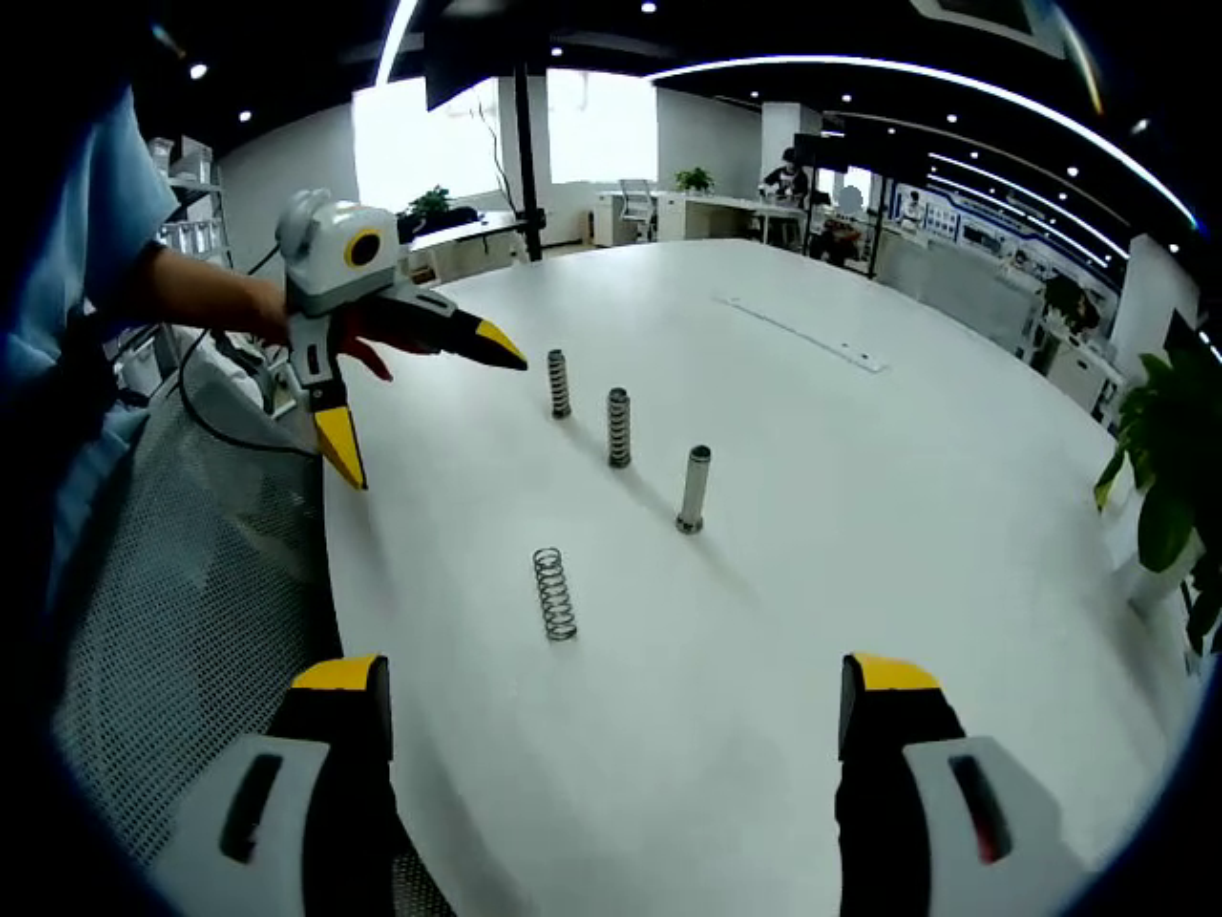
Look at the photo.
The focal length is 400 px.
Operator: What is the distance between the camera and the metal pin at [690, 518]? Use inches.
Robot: 9.3 inches
